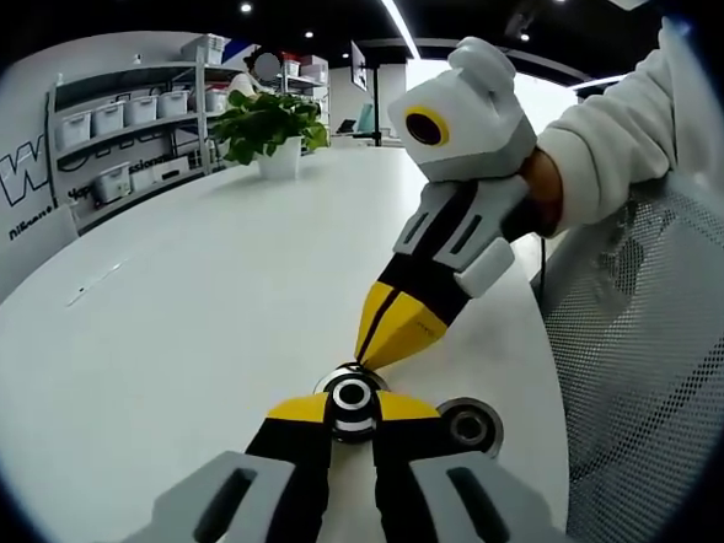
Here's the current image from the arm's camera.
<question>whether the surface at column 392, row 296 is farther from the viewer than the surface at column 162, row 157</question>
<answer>no</answer>
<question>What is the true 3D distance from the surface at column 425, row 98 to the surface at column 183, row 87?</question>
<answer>approx 126.6 inches</answer>
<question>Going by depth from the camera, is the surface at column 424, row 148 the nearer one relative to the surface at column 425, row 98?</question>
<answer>no</answer>
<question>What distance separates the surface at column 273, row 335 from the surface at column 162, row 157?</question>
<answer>Just about 117.5 inches.</answer>
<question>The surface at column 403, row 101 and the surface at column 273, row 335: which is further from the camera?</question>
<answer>The surface at column 273, row 335 is further away.</answer>
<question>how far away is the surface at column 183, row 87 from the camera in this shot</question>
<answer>69.8 inches, roughly.</answer>
